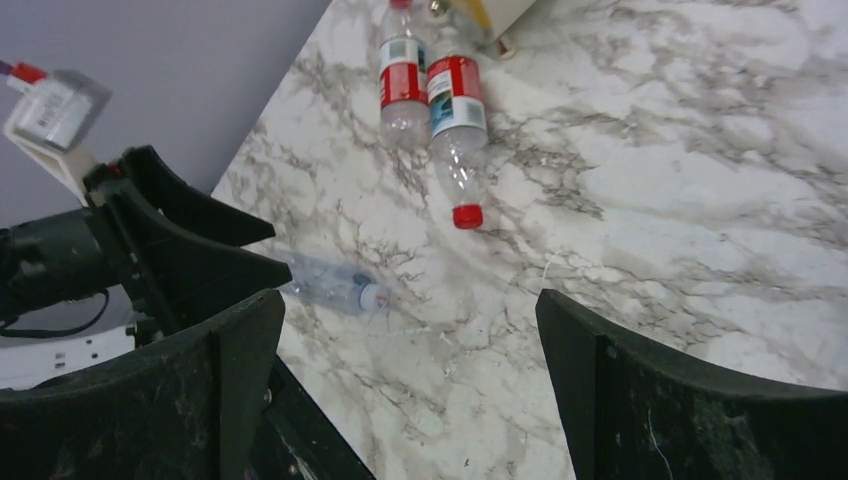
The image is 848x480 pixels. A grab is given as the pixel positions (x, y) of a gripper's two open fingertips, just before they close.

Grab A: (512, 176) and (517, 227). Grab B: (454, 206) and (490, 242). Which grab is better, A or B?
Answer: B

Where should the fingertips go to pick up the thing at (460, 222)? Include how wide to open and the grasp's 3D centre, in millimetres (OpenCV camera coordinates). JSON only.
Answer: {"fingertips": [[472, 196], [475, 247]], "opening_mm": 58, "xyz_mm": [52, -24, 482]}

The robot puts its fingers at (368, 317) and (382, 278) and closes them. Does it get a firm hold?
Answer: Yes

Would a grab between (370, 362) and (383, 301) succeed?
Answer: No

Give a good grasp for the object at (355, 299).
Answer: [[364, 319], [373, 279]]

